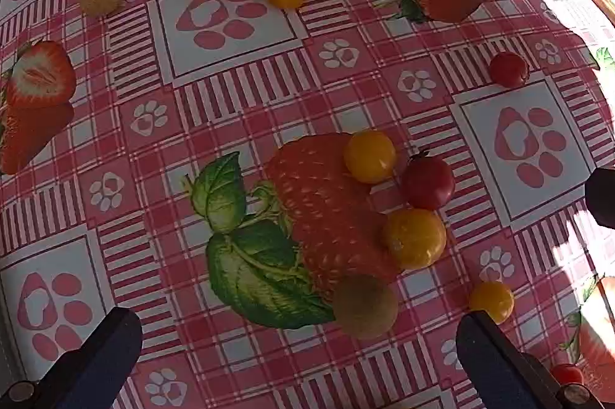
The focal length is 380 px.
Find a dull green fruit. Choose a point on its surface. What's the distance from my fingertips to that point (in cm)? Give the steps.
Where the fingertips would meet: pixel (296, 300), depth ≈ 13.1 cm
Dull green fruit: pixel (364, 305), depth ≈ 13.8 cm
Ahead = object depth - fingertip depth = 13.8 - 13.1 = 0.7 cm
Right of the fingertips ≈ 2.6 cm
Down from the fingertips ≈ 0.5 cm
Total distance = √(ahead² + right² + down²) = √(0.7² + 2.6² + 0.5²) = 2.7 cm
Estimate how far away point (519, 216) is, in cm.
15.9
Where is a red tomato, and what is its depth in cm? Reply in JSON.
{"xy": [428, 182], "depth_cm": 14.5}
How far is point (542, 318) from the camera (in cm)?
14.8
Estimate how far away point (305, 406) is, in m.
0.142
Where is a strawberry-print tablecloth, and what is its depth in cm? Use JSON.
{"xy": [231, 27], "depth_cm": 18.1}
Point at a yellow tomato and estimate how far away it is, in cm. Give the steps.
Pixel: (369, 156)
Edges: (358, 132), (383, 182)
Size in the image = √((383 - 358)² + (182 - 132)²) = 56 px
Physical size ≈ 2.3 cm
Distance = focal length × physical size / size in the image = 380 × 2.3 / 56 = 15.6 cm
